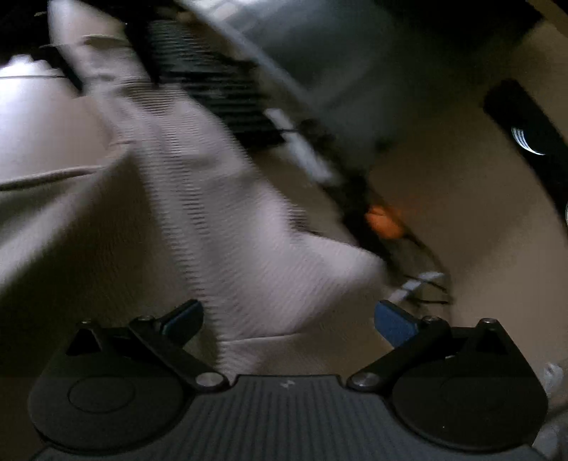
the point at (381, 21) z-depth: 24.5 centimetres
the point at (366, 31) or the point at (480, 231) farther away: the point at (480, 231)
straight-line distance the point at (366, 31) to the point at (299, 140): 20.8 centimetres
